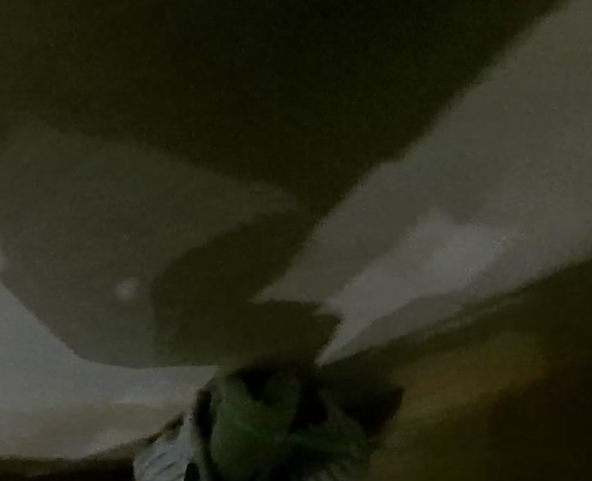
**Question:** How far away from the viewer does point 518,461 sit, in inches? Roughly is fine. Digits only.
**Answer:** 5

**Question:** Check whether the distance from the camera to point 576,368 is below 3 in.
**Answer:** no

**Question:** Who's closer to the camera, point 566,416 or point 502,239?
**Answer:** point 502,239

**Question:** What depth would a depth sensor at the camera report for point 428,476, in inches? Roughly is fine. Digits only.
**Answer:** 6

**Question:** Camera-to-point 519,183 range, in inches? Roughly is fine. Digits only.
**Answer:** 2

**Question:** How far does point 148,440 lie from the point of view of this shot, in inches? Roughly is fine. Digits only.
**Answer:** 5

